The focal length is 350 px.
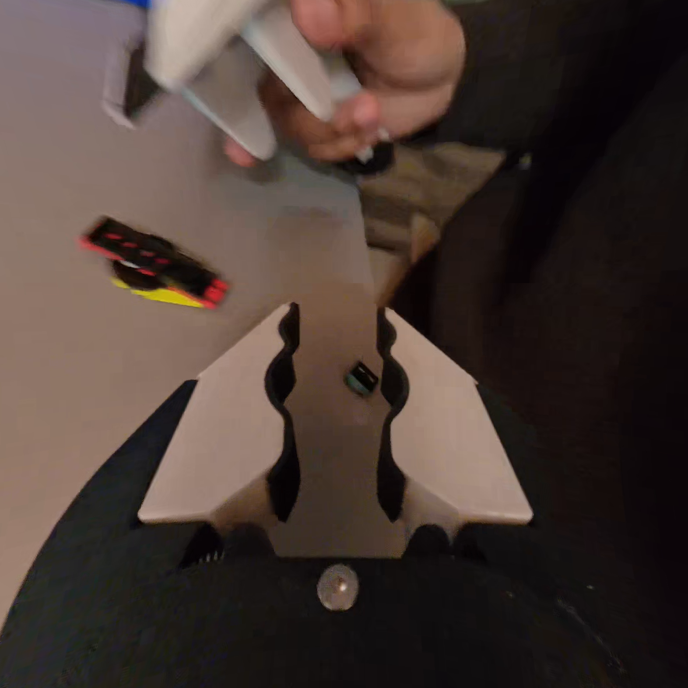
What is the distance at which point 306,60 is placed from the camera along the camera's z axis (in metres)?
0.138

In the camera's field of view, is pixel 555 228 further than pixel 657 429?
Yes

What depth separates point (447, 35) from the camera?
0.190m

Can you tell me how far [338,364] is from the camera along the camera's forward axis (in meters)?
0.201

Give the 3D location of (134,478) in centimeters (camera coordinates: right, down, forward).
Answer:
(-4.1, 2.7, 6.9)

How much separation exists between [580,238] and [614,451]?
11.1 cm

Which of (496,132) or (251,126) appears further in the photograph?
(496,132)

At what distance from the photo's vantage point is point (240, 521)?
0.064m

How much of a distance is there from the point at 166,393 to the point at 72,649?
124 mm

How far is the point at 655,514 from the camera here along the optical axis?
12.9 cm

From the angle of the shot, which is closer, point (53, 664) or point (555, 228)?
point (53, 664)

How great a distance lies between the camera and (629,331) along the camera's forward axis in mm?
157

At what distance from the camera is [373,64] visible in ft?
0.602

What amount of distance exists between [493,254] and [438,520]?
19.7 cm

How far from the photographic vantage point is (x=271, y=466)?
7.1 centimetres

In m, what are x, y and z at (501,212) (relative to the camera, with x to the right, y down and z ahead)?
(0.107, -0.088, 0.238)

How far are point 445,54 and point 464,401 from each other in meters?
0.205

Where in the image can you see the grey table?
(15, 181)
